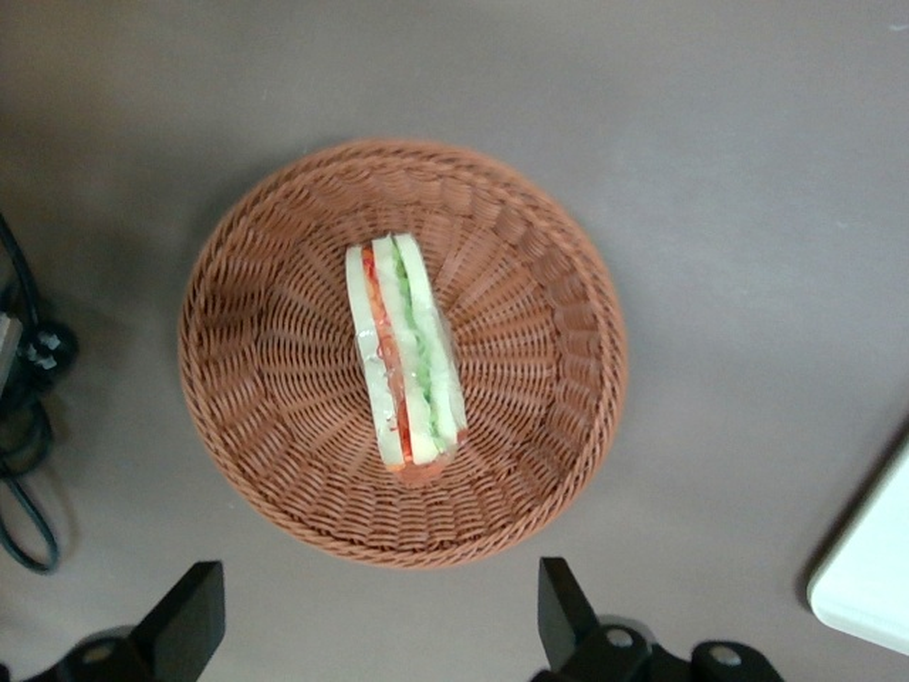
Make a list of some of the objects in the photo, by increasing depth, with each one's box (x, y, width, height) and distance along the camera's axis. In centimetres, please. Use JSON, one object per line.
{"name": "wrapped sandwich", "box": [347, 234, 119, 251], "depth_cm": 30.4}
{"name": "black power cable", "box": [0, 215, 78, 359], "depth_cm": 39.1}
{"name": "brown wicker basket", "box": [180, 141, 446, 426], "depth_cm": 40.6}
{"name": "white rectangular object", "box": [808, 439, 101, 216], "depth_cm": 44.7}

